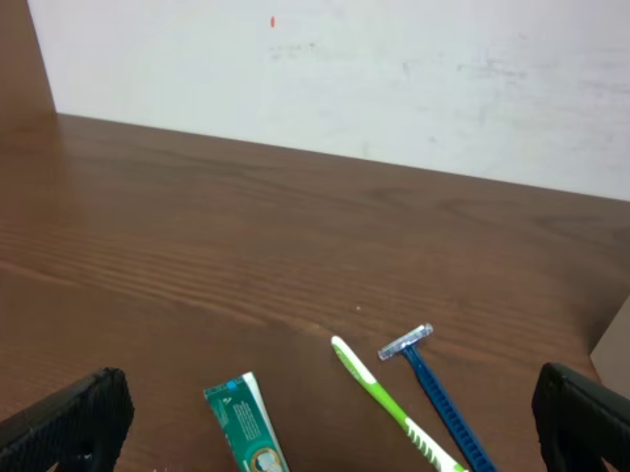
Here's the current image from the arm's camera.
Say the depth of the spot at (72, 446). Tell me briefly.
Looking through the camera, the spot at (72, 446) is about 3.3 inches away.
Say the depth of the spot at (30, 400). Tell me briefly.
Looking through the camera, the spot at (30, 400) is about 10.5 inches away.
Say the depth of the spot at (475, 451). Tell me briefly.
Looking through the camera, the spot at (475, 451) is about 9.8 inches away.
Say the depth of the spot at (549, 278). Tell me briefly.
Looking through the camera, the spot at (549, 278) is about 16.1 inches away.
Say the depth of the spot at (248, 443). Tell me briefly.
Looking through the camera, the spot at (248, 443) is about 9.3 inches away.
